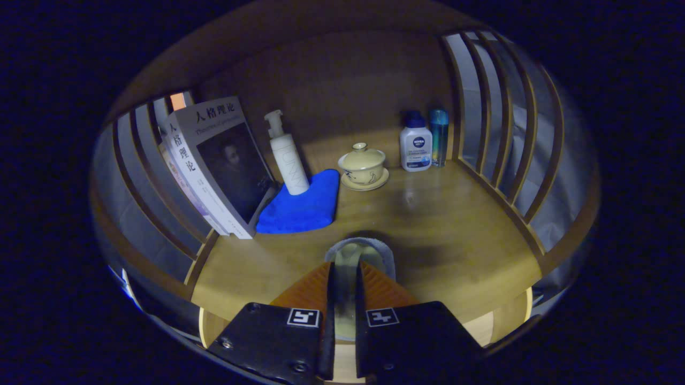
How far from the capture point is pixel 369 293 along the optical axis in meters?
0.089

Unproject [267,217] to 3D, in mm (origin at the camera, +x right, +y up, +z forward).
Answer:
(-135, -35, 276)

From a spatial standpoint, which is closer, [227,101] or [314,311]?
[314,311]

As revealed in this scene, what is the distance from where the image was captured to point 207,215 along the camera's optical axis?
248 millimetres

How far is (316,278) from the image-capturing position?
111 millimetres

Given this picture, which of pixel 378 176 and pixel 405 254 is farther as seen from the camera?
pixel 378 176

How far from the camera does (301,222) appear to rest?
0.871 ft

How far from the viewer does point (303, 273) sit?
0.204 meters

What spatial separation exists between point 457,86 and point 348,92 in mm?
211

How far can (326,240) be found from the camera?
246 millimetres

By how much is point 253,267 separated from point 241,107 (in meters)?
0.348

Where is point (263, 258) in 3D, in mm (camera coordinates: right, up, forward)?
(-129, -104, 234)

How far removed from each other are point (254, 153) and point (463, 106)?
0.430 m

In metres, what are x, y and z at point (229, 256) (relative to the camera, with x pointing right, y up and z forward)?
(-0.209, -0.116, 0.244)

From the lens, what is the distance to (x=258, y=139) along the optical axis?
1.041ft

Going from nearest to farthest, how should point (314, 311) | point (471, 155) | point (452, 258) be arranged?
point (314, 311) < point (452, 258) < point (471, 155)

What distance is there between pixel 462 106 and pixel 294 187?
0.379 m

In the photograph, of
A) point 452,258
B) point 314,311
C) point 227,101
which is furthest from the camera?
point 227,101

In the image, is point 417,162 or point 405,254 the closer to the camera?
point 405,254

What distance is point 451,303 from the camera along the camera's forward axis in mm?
129

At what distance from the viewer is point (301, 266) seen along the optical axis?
21.4cm

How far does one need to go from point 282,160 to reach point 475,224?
34.7 centimetres

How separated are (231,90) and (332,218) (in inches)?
14.58
